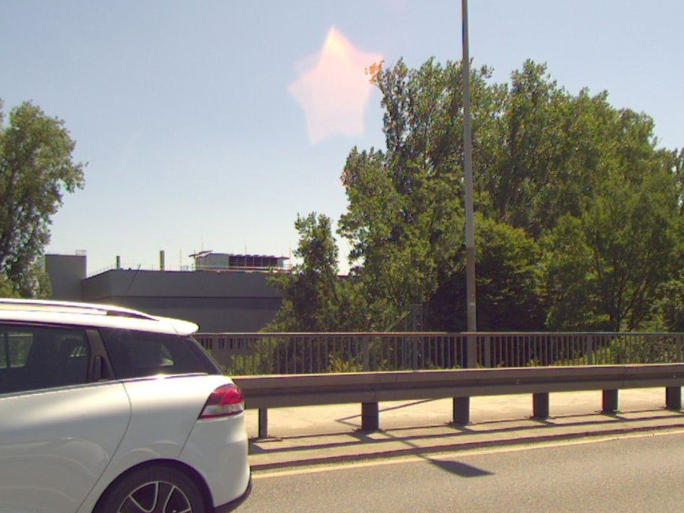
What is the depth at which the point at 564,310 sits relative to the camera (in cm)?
5165

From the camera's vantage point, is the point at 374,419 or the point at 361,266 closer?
the point at 374,419

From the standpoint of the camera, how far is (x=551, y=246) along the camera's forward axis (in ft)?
164

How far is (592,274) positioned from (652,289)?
3.53 metres

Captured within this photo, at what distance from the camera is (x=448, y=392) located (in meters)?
9.15

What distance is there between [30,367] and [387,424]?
536cm

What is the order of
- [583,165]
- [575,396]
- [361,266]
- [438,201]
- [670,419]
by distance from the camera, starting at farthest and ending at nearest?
[583,165] > [438,201] > [361,266] > [575,396] > [670,419]

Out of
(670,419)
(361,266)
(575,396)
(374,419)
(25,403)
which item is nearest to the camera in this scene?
(25,403)

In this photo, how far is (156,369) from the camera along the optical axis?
4.17 meters

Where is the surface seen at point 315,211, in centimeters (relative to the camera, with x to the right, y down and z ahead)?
(-158, -255, 4530)

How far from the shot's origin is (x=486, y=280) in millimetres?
47616

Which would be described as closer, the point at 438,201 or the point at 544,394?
the point at 544,394

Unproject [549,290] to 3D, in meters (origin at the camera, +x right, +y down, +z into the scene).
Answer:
(14.10, 2.22, 52.71)

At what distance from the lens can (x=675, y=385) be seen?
13.5 m

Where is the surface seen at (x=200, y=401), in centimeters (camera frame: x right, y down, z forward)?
(-79, 78, 420)

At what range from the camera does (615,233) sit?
4344cm

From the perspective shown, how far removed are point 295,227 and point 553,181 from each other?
26.9 meters

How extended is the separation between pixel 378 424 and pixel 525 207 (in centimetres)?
6848

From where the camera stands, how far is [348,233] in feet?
146

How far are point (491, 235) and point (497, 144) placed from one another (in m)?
16.4

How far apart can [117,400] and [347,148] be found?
7310cm

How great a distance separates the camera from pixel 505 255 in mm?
47377
